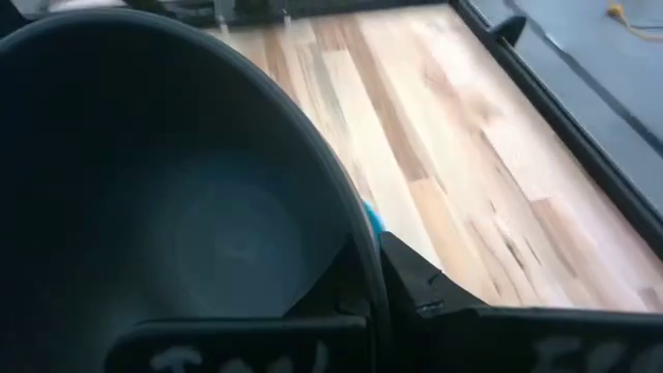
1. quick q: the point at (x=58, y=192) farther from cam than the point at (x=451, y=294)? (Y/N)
Y
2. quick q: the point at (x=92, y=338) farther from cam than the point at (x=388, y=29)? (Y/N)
N
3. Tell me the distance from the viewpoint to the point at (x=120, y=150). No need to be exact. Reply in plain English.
Around 14 cm.
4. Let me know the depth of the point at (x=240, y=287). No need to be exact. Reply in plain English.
The camera is 15 cm from the point at (x=240, y=287).
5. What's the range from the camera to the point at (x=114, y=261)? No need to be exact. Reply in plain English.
Close to 15 cm.
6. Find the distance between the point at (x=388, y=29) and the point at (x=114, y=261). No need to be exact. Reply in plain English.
approx 56 cm
